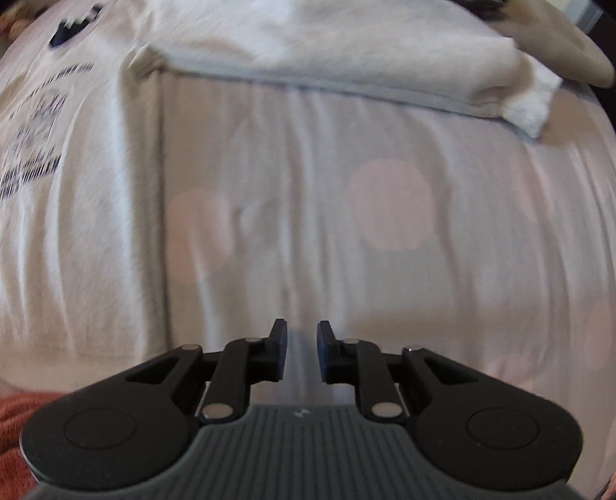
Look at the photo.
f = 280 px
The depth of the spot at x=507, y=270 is 7.2 inches.
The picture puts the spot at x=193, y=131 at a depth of 8.5 inches.
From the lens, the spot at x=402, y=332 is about 6.9 inches away.
